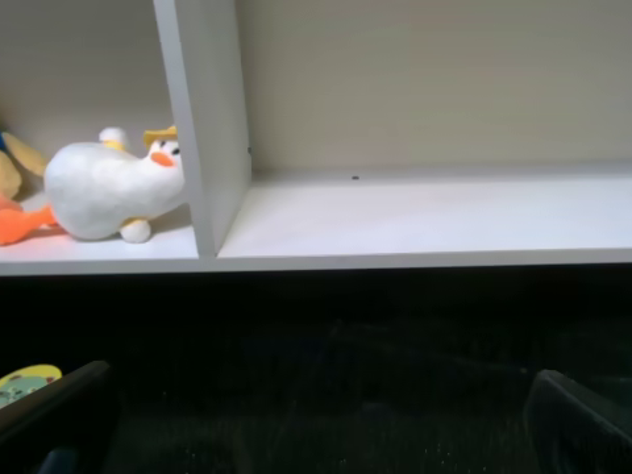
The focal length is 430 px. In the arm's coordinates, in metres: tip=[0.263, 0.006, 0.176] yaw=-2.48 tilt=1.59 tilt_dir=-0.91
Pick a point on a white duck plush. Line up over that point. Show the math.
White duck plush: at (109, 188)
Going straight down, the gripper lands: below the picture
Gap right in the picture ≈ -0.172 m
Gap up in the picture ≈ 0.235 m
Picture right, in the arm's axes = (cos(yaw), sin(yaw)) = (cos(-2.48), sin(-2.48)) = (-0.789, -0.614)
Picture up, in the arm's axes = (-sin(yaw), cos(yaw)) = (0.614, -0.789)
Move = gap right × picture right + gap up × picture up = -0.172 × (-0.789, -0.614) + 0.235 × (0.614, -0.789) = (0.280, -0.080) m
New position = tip + move = (0.263, 0.006) + (0.280, -0.080) = (0.543, -0.074) m
Distance to move = √(0.280² + (-0.080)²) = 0.291 m
Lined up already (within 0.02 m)? 0.291 ≥ 0.02, so no
